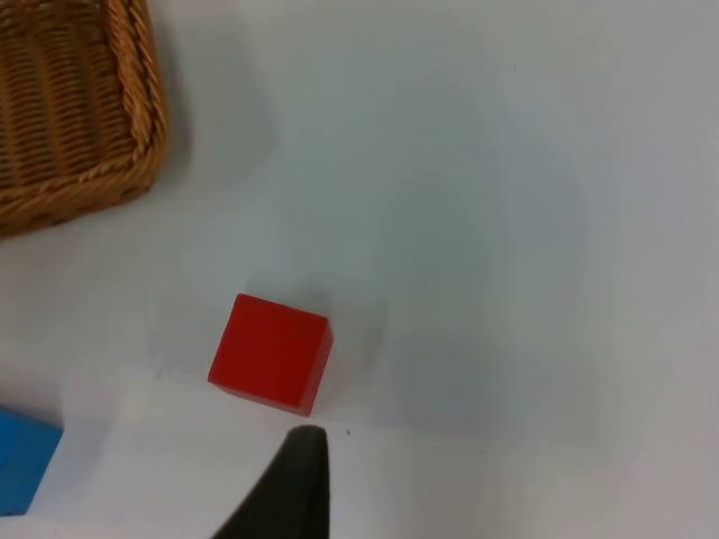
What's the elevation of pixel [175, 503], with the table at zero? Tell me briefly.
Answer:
Relative to the table, the height of pixel [175, 503] is 0.0 centimetres.
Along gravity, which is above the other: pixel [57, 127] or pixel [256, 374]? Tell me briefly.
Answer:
The one that's higher is pixel [256, 374].
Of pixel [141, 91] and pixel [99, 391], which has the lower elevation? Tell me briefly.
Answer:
Of pixel [141, 91] and pixel [99, 391], pixel [99, 391] is lower.
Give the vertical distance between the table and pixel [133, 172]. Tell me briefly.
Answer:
Pixel [133, 172] is 7.0 centimetres above the table.
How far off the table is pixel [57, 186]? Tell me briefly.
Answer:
Pixel [57, 186] is 6.9 centimetres above the table.
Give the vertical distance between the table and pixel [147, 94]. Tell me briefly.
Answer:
Measured up from the table, pixel [147, 94] is at 6.8 centimetres.
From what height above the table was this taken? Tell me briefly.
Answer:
The camera is 38.5 centimetres above the table.
